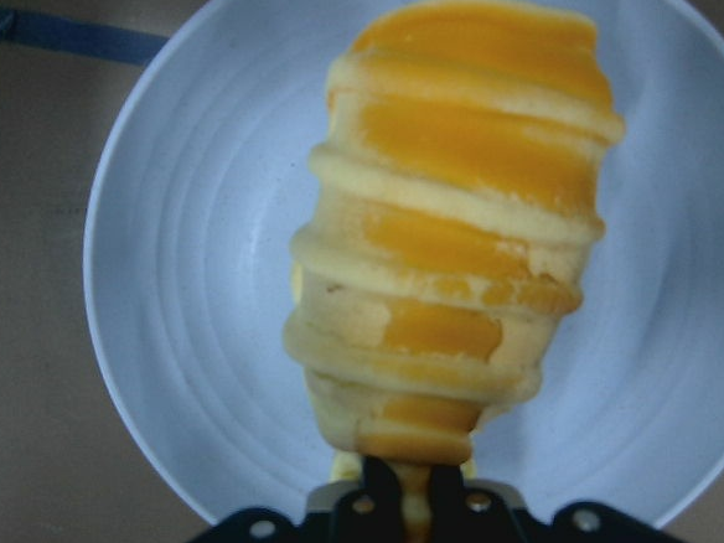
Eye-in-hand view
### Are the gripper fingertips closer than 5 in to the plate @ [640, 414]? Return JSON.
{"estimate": true}

